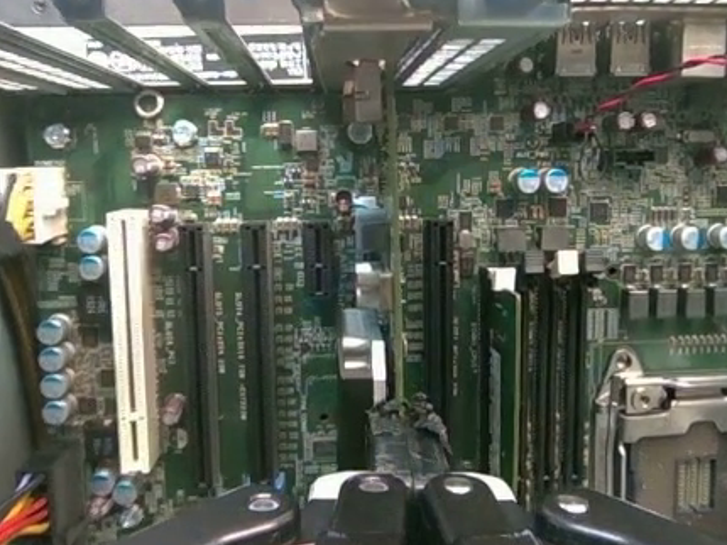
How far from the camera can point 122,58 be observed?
0.551 ft

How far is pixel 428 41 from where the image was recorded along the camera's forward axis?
0.440ft

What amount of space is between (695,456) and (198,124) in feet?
0.70

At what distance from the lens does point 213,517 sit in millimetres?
99

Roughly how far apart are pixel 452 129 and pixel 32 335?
157 mm

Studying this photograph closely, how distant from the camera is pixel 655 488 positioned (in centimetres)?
24.6

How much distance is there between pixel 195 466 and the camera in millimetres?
237

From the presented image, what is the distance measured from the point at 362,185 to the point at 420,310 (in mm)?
48

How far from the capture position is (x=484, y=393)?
0.771ft

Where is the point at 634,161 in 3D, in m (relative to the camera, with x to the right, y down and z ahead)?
(0.093, -0.038, 0.224)

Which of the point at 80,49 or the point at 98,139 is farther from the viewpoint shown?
the point at 98,139

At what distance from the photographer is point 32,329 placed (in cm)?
22.4

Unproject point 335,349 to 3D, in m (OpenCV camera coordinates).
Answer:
(-0.010, 0.026, 0.234)

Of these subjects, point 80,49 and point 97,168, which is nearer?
point 80,49

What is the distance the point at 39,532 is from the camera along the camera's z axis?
0.695 ft

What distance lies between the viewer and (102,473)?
0.23 m

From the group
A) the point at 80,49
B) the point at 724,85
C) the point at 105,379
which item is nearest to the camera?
the point at 80,49

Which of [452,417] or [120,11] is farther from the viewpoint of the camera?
[452,417]

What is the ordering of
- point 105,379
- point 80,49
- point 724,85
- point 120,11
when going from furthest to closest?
point 105,379 > point 724,85 > point 80,49 > point 120,11

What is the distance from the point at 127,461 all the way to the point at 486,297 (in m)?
0.13

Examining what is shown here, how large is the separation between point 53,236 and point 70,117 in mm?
40

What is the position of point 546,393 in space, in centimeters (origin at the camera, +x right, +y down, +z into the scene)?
(6.5, 4.2, 23.8)

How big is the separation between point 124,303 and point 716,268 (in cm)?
20.5
